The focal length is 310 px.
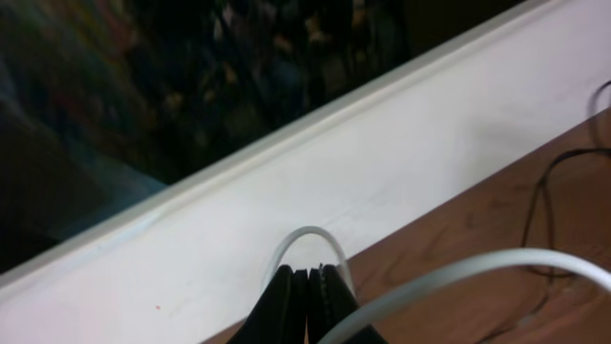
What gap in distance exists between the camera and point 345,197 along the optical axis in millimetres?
689

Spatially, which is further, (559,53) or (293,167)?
(559,53)

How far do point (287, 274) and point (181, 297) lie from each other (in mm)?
683

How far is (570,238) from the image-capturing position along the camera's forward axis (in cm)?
63.0

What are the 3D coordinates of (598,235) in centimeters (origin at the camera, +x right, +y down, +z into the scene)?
(58.2, 12.7, 61.6)

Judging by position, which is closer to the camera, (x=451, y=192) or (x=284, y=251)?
(x=284, y=251)

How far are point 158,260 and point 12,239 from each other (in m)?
0.241

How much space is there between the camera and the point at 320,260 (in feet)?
2.477

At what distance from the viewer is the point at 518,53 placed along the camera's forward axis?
2.191ft

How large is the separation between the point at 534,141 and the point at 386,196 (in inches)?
17.92

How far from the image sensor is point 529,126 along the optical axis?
2.592ft

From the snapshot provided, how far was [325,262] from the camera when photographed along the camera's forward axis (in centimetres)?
76.4

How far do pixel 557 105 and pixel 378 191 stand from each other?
528 mm

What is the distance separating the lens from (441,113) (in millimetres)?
672

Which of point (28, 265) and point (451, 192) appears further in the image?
point (451, 192)

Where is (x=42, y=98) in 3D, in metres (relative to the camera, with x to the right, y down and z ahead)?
(-1.023, -0.283, 1.183)

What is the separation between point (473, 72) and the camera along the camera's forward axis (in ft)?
2.130

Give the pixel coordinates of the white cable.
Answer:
(458,266)
